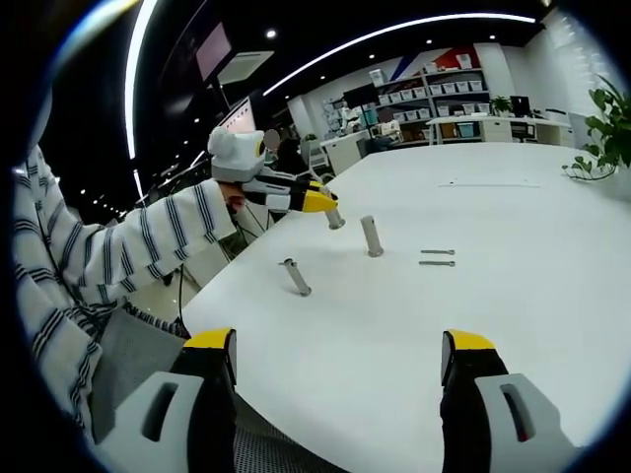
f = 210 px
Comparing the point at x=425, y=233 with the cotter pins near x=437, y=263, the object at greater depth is the point at x=425, y=233.
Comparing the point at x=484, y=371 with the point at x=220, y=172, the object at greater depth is the point at x=220, y=172.
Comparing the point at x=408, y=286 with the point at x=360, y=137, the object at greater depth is the point at x=360, y=137.
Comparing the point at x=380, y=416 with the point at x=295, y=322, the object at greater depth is the point at x=295, y=322.
